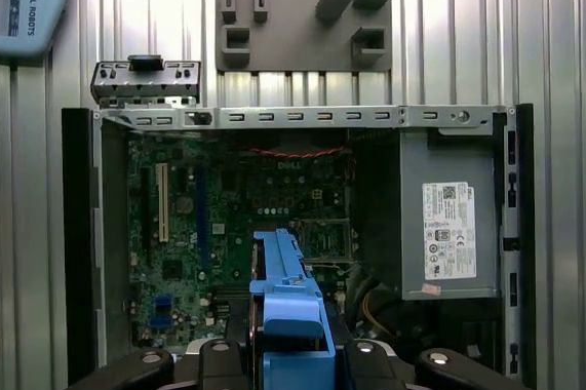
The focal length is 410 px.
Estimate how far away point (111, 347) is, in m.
0.33
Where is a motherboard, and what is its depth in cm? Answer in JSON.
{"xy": [201, 196], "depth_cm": 45.4}
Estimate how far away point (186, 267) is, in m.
0.46
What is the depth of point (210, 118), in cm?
30.1
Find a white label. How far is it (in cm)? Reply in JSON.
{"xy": [450, 232], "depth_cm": 32.4}
